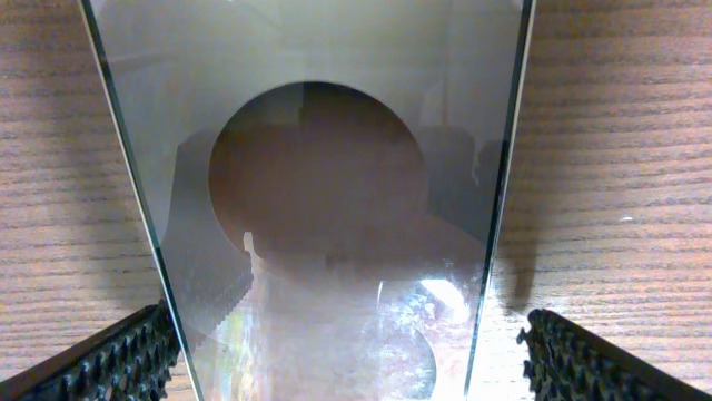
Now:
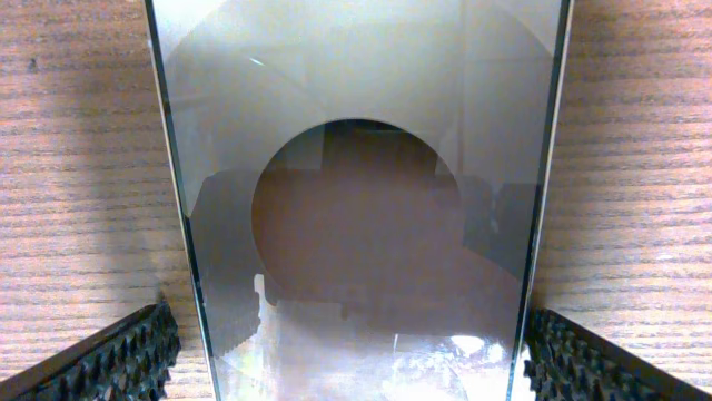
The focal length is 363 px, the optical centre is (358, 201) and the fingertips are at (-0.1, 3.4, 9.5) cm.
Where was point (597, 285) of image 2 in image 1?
[561, 247]
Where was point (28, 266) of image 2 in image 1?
[8, 237]
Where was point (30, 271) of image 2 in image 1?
[11, 242]
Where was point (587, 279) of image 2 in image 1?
[552, 241]
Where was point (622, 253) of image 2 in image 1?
[586, 216]
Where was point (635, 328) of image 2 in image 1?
[595, 286]
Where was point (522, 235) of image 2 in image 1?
[486, 201]
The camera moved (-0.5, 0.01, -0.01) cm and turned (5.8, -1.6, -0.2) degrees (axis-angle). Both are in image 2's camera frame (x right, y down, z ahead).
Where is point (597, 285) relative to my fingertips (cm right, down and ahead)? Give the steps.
Match in image 1: (561, 247)
Lens distortion: small
Without the rotation = (561, 247) rotated by (-5.8, 1.6, 0.2) degrees = (578, 287)
Parallax in x = 578 − 597 = -19 px
Pixels from centre = 578 − 358 = 220 px
Depth = (focal length × move right − pixels from centre × move ahead) / parallax = (363 × (-0.5) − 220 × (-0.01)) / (-19) = (-181.5 − (-2.2)) / (-19) = -179.3 / (-19) = 9.4 cm
Right of the camera = (x − centre x) × depth / focal length = (597 − 358) × 9.4 / 363 = 6.2 cm
Down from the camera = (y − centre y) × depth / focal length = (285 − 201) × 9.4 / 363 = 2.2 cm
Offset = (right, down, depth) − fingertips = (6.2, 2.2, 9.4) − (-0.1, 3.4, 9.5) = (6.3, -1.2, -0.1) cm
Between the fingers? no
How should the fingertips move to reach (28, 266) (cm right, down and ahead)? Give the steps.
Match in image 1: (8, 237)
Lens distortion: small
Without the rotation = (8, 237) rotated by (-5.8, 1.6, 0.2) degrees = (22, 272)
Parallax in x = 22 − 28 = -6 px, too small to triangulate
Depth ≈ 9.5 cm
Right of the camera = (x − centre x) × depth / focal length = (28 − 358) × 9.5 / 363 = -8.6 cm
Down from the camera = (y − centre y) × depth / focal length = (266 − 201) × 9.5 / 363 = 1.7 cm
Offset = (right, down, depth) − fingertips = (-8.6, 1.7, 9.5) − (-0.1, 3.4, 9.5) = (-8.5, -1.7, 0.0) cm
Between the fingers? no
